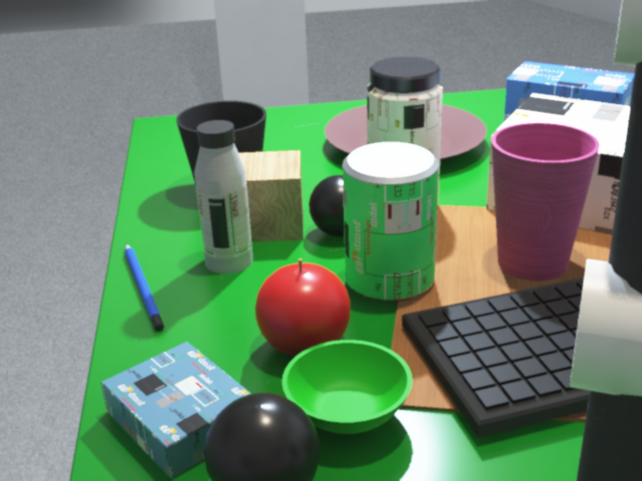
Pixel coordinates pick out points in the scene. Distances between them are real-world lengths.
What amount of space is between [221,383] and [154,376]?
4.7 cm

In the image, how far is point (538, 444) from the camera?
20.78 inches

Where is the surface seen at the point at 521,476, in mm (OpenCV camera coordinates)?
(121, 142, 504)

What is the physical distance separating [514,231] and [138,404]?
0.325 meters

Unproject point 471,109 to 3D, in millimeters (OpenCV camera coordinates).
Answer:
(189, -165, 1051)

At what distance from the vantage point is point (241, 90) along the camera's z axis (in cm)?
284.0

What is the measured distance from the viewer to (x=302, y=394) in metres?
0.557

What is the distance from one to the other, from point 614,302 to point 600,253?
39.9 centimetres

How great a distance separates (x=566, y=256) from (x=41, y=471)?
141.0cm

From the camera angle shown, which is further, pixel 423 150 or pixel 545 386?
pixel 423 150

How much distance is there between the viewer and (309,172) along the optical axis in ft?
2.959

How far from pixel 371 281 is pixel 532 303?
125mm

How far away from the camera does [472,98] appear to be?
3.556ft

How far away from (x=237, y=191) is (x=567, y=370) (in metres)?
0.297

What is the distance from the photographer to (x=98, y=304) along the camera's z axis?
2.309 meters

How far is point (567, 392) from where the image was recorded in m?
0.544

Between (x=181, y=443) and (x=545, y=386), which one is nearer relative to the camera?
(x=181, y=443)

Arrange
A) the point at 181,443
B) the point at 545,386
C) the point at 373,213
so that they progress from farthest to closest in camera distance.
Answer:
the point at 373,213 > the point at 545,386 > the point at 181,443

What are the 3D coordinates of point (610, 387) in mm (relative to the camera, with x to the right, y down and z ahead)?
(123, 63, 356)

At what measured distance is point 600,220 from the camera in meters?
0.752

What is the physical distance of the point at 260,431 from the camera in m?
0.455

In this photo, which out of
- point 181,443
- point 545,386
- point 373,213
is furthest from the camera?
point 373,213
